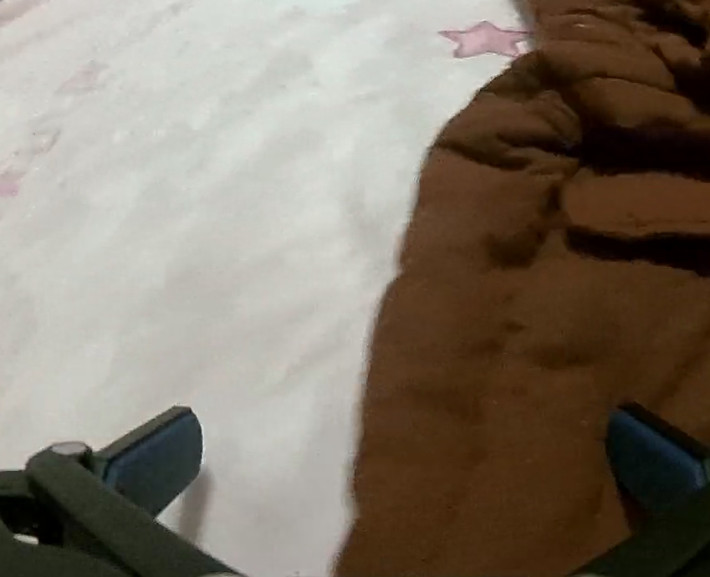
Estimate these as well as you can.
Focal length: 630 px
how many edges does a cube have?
twelve edges
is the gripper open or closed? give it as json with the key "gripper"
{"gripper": "open"}
how far away is the point @ [125, 182] from the camera in this shot
A rough figure will do.
I'd say 11 inches.
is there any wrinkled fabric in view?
yes, there is
I want to know how far point [32, 242] is from the camera. A rough figure will do.
Point [32, 242] sits about 10 inches away.
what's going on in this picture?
a gripper is held over some rumpled brown fabric lying on a white cloth with pinkish markings.
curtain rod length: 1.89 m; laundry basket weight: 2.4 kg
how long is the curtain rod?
the curtain rod is 1.89 m long.
What is the true 3D distance from point [410, 393] to the point @ [125, 182]? A rough figure will do.
They're about 7 inches apart.
